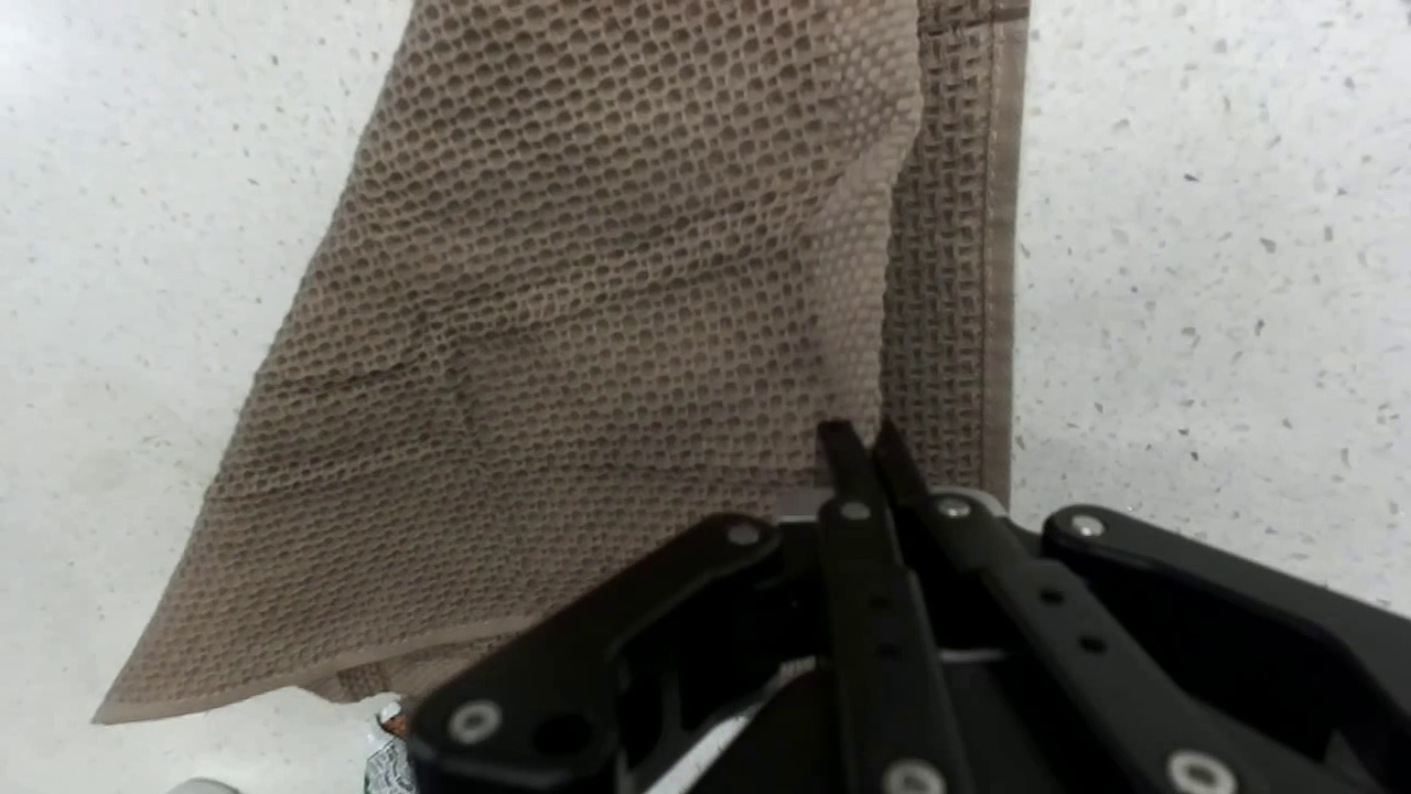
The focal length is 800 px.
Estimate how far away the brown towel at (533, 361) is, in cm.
20.6
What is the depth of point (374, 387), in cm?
21.4
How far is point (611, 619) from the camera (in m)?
0.101
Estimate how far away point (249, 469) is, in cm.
21.6
